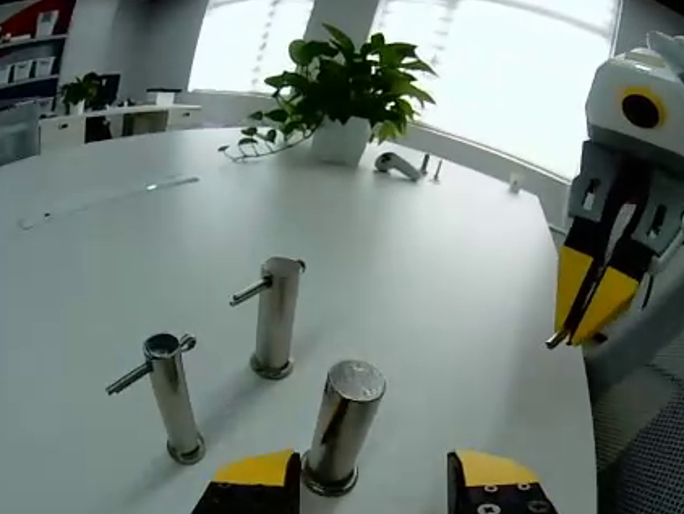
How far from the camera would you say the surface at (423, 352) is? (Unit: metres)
around 0.226 m
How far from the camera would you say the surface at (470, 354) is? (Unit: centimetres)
around 23.6 cm
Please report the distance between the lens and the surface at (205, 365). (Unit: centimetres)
around 17.6 cm
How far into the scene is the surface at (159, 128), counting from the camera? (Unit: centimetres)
around 278.3 cm
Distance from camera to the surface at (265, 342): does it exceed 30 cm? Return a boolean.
false
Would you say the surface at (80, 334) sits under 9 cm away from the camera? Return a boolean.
false
